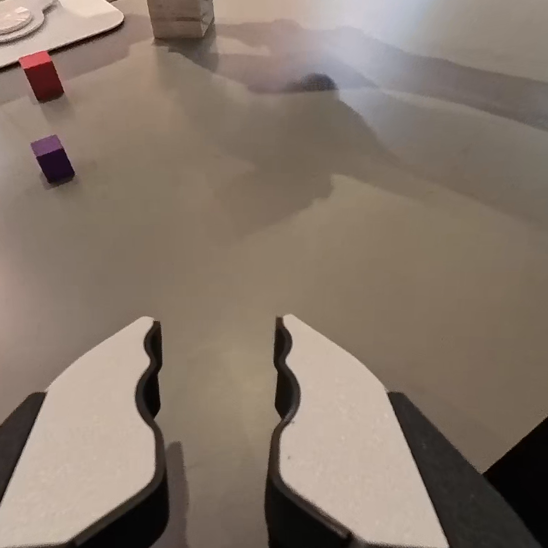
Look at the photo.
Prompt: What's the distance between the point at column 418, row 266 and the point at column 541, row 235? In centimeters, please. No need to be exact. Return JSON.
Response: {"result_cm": 7}

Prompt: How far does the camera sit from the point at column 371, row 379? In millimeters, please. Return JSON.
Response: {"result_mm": 98}

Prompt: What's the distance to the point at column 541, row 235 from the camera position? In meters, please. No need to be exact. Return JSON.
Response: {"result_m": 0.25}

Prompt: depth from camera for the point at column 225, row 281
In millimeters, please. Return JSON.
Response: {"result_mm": 225}

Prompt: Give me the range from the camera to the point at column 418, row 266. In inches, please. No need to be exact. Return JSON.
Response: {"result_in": 9}

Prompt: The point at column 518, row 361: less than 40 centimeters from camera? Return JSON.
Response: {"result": true}

